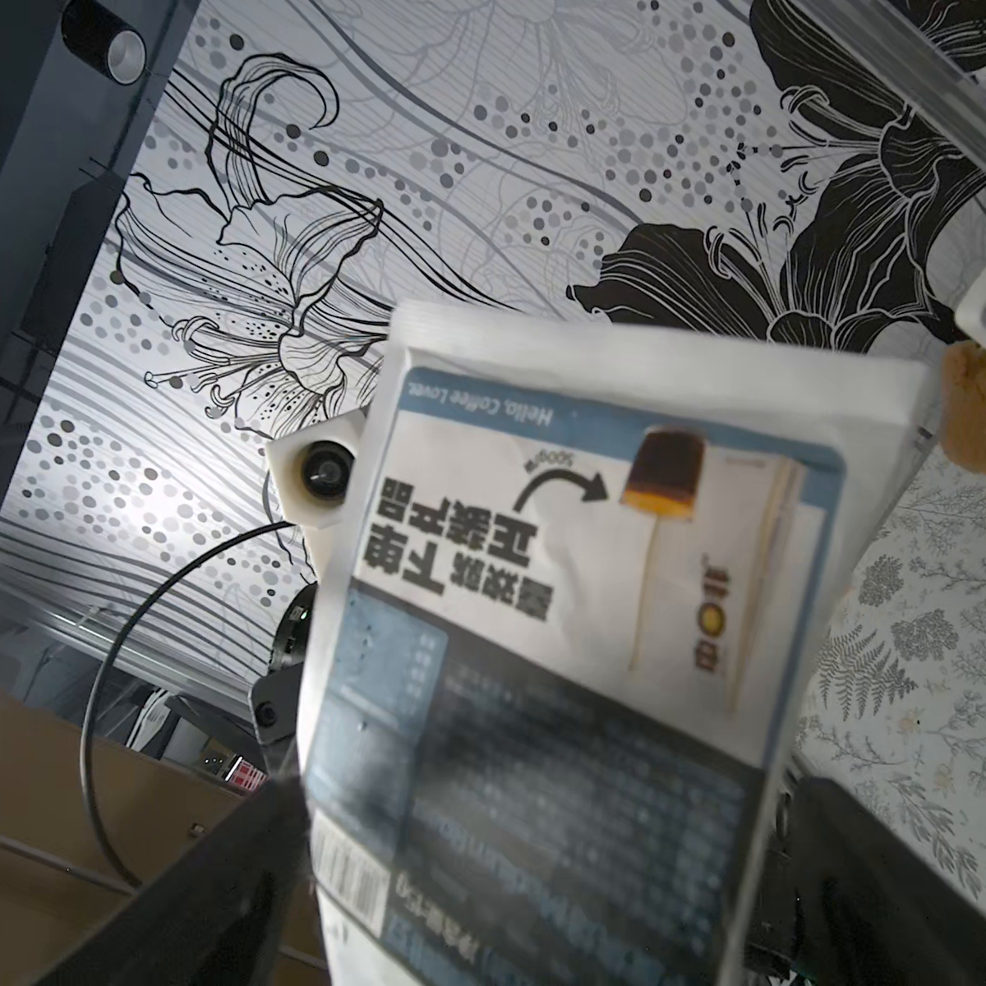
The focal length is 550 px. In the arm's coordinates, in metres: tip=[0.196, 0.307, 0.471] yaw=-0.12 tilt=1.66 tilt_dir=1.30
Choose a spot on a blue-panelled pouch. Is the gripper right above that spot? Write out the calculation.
Blue-panelled pouch: pixel (586, 647)
Where the gripper would land: (550, 808)
Gap right in the picture ≈ 0.029 m
Gap up in the picture ≈ -0.003 m
Picture right, in the arm's axes = (cos(yaw), sin(yaw)) = (cos(-0.12), sin(-0.12)) = (0.993, -0.120)
Picture up, in the arm's axes = (-sin(yaw), cos(yaw)) = (0.120, 0.993)
Move = gap right · picture right + gap up · picture up = 0.029 · (0.993, -0.120) + (-0.003) · (0.120, 0.993) = (0.028, -0.006) m
Goal = tip + move = (0.196, 0.307) + (0.028, -0.006) = (0.224, 0.301) m
Distance to move = √(0.028² + (-0.006)²) = 0.029 m
Lined up (within 0.02 m)? 0.029 ≥ 0.02, so no
